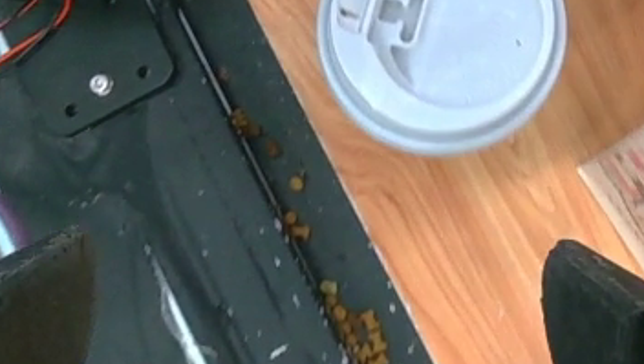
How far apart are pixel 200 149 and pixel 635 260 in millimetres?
212

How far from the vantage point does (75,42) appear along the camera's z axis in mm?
386

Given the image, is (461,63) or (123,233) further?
(123,233)

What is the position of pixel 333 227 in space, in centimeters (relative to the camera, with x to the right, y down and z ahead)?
(0.6, 2.2, 39.2)

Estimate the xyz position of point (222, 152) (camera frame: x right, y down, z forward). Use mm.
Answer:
(-48, -14, 383)

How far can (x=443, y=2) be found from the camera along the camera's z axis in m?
0.273

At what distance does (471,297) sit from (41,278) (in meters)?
0.271

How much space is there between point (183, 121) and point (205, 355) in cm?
11.3

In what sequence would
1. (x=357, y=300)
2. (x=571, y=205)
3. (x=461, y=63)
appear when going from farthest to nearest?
1. (x=357, y=300)
2. (x=571, y=205)
3. (x=461, y=63)

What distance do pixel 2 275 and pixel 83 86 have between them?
28.1cm

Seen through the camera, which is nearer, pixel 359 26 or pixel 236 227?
pixel 359 26

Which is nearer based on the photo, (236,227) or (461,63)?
(461,63)

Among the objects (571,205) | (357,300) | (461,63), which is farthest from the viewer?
(357,300)

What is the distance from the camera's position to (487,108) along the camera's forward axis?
0.268 m

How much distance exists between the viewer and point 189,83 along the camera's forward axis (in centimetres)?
38.6

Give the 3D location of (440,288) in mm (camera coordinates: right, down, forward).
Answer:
(56, 49, 369)

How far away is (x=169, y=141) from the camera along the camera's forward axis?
385 mm

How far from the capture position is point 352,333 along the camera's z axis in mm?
389

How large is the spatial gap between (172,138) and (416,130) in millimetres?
154

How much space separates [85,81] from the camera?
0.384 metres

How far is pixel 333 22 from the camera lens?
10.64 inches

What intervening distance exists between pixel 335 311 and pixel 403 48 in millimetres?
161

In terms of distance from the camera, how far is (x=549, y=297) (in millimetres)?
141
